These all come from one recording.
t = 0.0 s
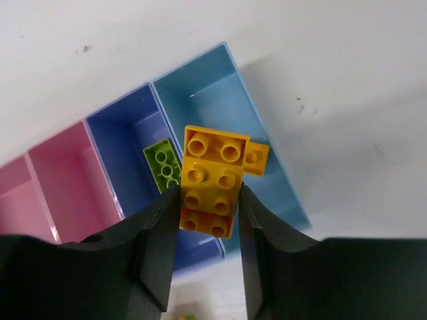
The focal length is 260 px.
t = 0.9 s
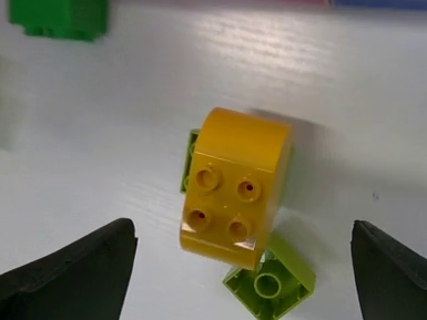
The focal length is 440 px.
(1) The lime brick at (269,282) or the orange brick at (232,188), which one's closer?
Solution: The orange brick is in front.
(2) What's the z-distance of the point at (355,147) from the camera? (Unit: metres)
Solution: About 0.200 meters from the camera.
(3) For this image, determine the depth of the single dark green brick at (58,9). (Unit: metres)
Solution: Somewhere near 0.200 meters.
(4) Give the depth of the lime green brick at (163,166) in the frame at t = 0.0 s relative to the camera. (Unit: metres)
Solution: 0.274 meters or so.
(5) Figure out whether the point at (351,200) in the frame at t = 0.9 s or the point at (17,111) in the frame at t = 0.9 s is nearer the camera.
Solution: It looks like the point at (351,200) in the frame at t = 0.9 s is nearer.
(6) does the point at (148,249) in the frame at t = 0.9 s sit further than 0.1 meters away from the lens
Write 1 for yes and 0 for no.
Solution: 1
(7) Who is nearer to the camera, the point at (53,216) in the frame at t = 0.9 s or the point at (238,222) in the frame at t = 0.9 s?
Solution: It's the point at (238,222) in the frame at t = 0.9 s.
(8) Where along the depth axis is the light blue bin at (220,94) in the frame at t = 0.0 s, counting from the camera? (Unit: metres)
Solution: The camera is 0.287 meters from the light blue bin at (220,94) in the frame at t = 0.0 s.
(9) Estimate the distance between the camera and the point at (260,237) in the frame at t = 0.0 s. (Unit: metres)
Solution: I'd say 0.077 meters.
